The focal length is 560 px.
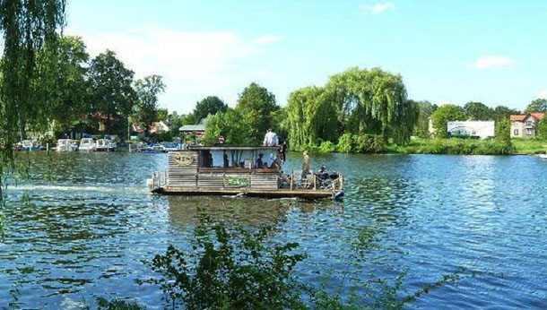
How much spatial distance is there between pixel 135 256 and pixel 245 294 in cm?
1002

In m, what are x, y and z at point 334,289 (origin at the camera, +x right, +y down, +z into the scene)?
(1.61, 3.53, 14.58)

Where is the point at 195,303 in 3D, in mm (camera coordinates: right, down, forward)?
(-1315, 2516, 9453)

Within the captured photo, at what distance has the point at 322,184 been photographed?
116ft

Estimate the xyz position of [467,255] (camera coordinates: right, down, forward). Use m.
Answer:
(6.81, 3.54, 19.56)

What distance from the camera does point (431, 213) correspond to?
97.8 feet

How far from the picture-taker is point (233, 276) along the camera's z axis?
30.3ft

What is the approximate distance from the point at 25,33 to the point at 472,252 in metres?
16.6

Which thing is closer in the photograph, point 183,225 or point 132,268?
point 132,268

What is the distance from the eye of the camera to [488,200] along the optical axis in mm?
36594

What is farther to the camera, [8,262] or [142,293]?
[8,262]

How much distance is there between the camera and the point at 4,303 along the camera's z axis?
13.2 meters

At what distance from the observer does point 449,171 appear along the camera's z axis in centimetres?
6159

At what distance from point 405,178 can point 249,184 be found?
2092cm

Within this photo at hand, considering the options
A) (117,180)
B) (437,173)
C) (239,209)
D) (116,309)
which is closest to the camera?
(116,309)

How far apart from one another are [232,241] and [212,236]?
4.37ft

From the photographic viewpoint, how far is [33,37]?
9656 millimetres

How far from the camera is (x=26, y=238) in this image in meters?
20.7

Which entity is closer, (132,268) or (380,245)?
(132,268)

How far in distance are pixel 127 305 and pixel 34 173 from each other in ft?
142

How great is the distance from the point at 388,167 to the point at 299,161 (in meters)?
11.4

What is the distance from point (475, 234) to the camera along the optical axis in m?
23.9

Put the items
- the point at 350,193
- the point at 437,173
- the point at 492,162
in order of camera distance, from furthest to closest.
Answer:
the point at 492,162 > the point at 437,173 > the point at 350,193
